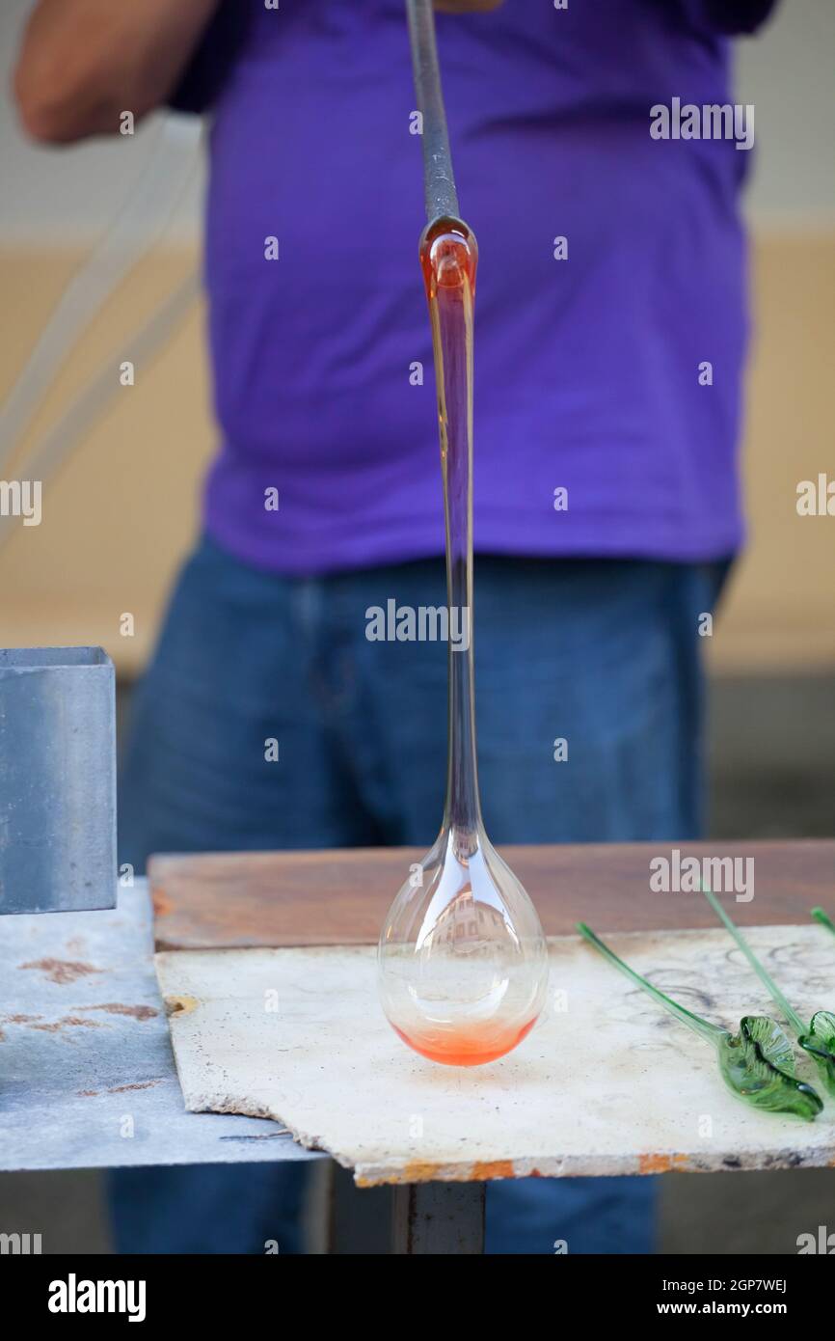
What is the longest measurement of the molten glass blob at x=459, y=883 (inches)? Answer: 17.8 inches
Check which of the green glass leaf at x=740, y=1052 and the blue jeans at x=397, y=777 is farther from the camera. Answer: the blue jeans
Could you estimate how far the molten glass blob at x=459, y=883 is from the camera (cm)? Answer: 133.3 centimeters
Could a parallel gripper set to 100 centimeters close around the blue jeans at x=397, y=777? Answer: yes
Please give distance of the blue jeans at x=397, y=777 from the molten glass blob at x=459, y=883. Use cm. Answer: 68.2 centimeters
